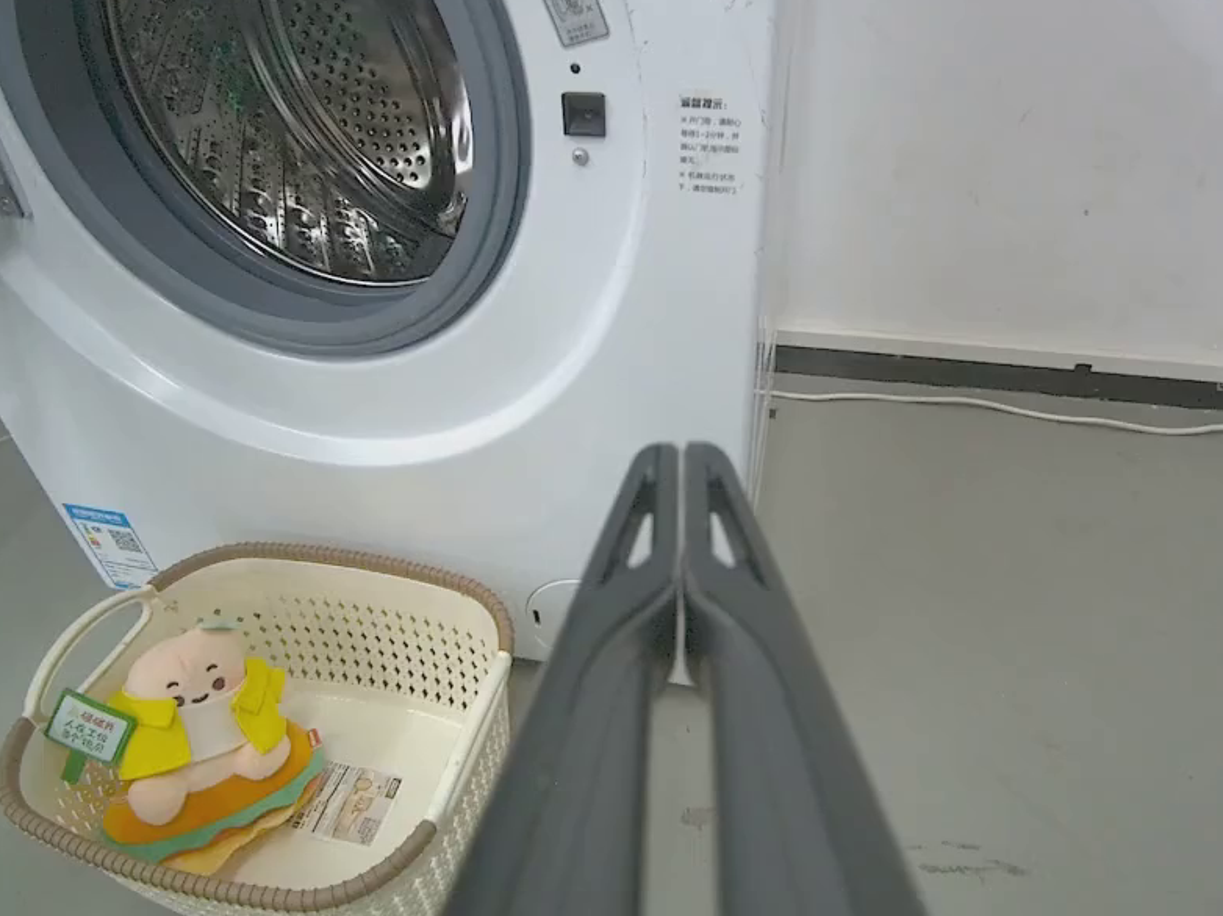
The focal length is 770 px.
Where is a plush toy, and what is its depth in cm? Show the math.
Pixel: (218, 766)
Endpoints: (131, 667), (253, 837)
Apparent size = sqrt((253 - 131)^2 + (837 - 667)^2) = 209 px
Actual size ≈ 14.6 cm
Depth = focal length * actual size / apparent size = 770 * 14.6 / 209 = 53.8 cm
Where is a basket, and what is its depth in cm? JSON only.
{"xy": [385, 633], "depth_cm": 61.7}
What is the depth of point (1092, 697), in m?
0.64
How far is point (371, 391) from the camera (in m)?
0.53
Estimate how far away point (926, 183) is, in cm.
86.7
